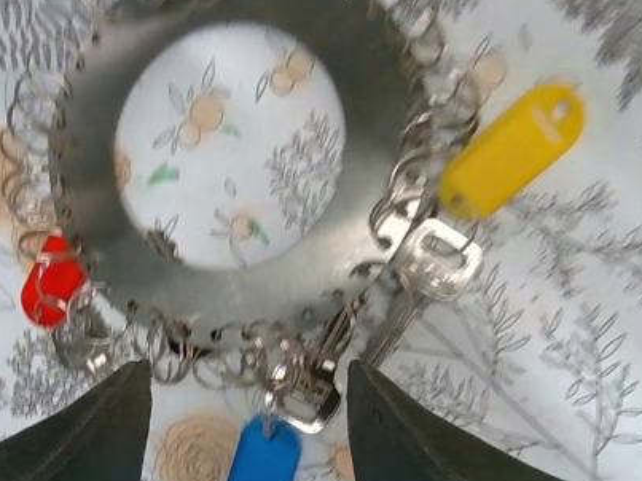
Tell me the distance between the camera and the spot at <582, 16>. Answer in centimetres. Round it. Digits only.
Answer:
20
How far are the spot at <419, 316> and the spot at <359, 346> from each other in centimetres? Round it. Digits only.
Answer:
2
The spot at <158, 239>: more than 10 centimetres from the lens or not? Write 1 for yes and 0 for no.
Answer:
1
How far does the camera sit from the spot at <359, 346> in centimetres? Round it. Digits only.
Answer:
21
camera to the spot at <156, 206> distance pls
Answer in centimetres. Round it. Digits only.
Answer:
23
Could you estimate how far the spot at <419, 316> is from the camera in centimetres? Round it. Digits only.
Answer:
21
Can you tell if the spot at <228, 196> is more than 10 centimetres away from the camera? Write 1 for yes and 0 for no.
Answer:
1
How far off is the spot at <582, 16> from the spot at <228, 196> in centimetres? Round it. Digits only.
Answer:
12
